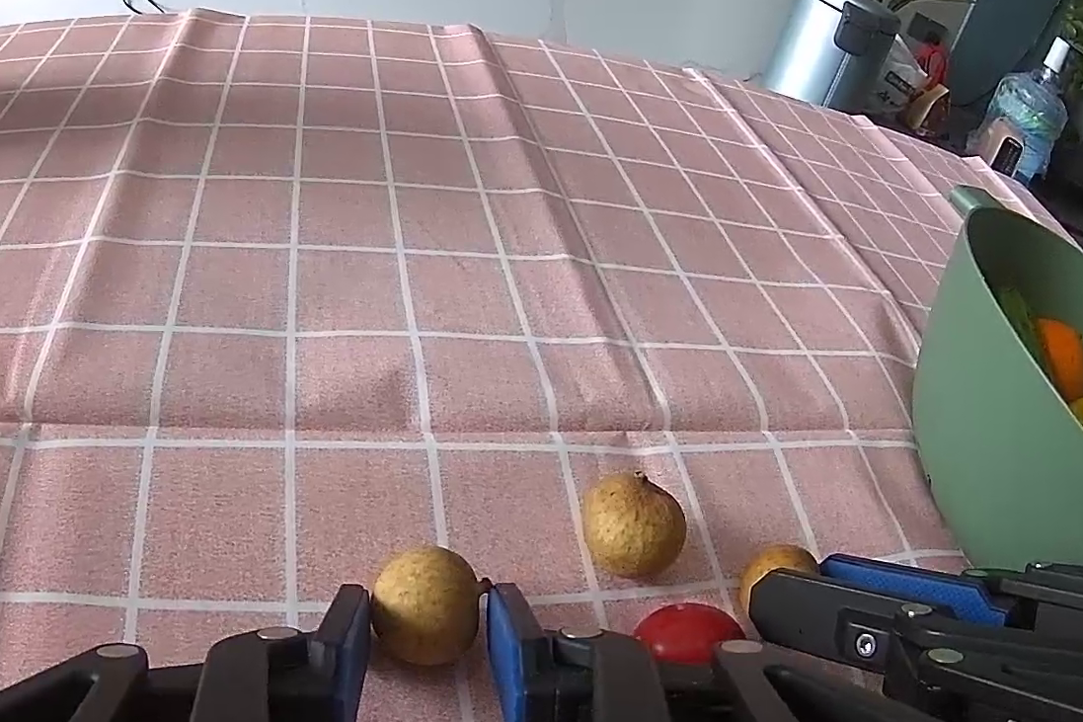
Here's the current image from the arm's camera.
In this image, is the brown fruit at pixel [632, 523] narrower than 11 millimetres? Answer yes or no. no
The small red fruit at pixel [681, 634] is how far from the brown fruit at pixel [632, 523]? 30 millimetres
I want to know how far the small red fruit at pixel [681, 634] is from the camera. 155 millimetres
